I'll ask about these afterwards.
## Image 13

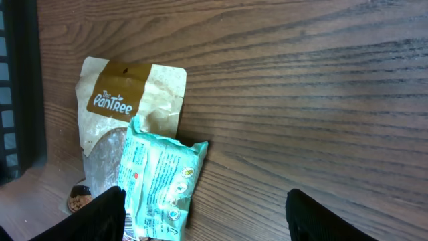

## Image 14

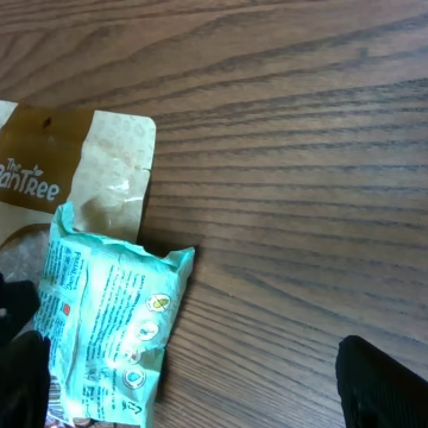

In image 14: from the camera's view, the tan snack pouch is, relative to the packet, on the left.
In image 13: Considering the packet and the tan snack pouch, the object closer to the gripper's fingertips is the packet.
